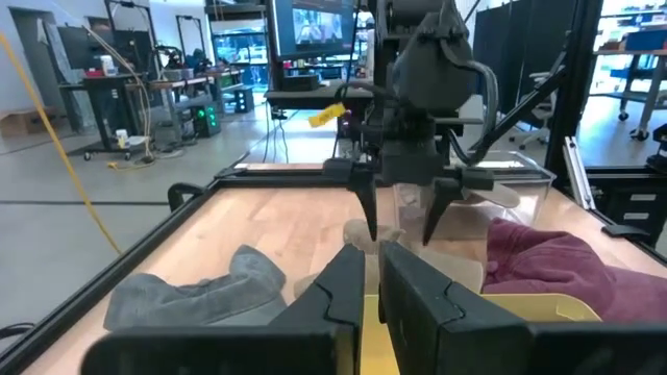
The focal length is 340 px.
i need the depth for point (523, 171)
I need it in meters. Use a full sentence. In camera coordinates, point (523, 171) has a depth of 0.534 meters.
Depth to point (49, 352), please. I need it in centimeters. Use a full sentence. From where the picture was taken, point (49, 352) is about 34.7 centimeters away.
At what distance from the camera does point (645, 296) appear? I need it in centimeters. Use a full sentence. Seen from the camera, point (645, 296) lies at a depth of 32.6 centimeters.
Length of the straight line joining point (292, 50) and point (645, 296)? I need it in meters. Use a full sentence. From point (292, 50) to point (645, 296) it is 1.174 meters.
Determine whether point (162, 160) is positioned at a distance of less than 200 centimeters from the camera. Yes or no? no
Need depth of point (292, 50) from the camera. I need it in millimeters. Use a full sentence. Measured from the camera, point (292, 50) is 1216 millimeters away.
